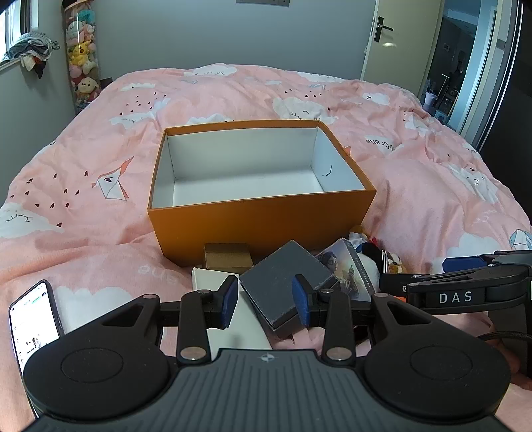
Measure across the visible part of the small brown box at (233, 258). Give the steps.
Physical span ≈ 6.1 cm
Edges: (204, 257), (251, 259)
Apparent span = √((251 - 204)² + (259 - 257)²) = 47 px
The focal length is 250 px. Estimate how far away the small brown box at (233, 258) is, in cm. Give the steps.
Distance = focal length × physical span / apparent span = 250 × 6.1 / 47 = 32.4 cm
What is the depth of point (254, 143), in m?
0.463
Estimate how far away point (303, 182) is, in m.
0.498
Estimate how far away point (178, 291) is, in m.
0.238
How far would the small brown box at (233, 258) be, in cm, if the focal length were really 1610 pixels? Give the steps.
Distance = focal length × physical span / apparent span = 1610 × 6.1 / 47 = 209.0 cm
